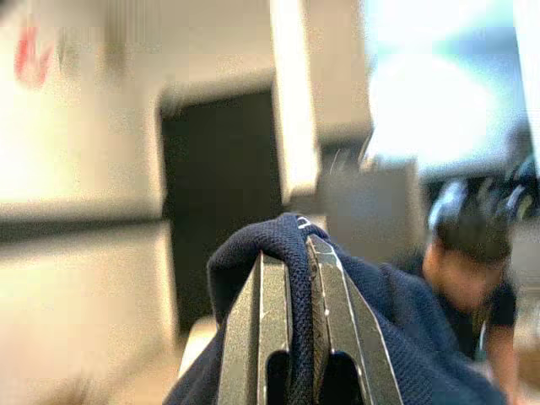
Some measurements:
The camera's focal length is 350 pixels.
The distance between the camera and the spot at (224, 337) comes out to 0.07m.
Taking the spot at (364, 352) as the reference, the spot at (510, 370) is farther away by 0.95m.
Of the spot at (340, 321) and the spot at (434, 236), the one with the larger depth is the spot at (434, 236).
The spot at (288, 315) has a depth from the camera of 0.07m.
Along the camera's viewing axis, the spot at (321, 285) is 0.08m out.
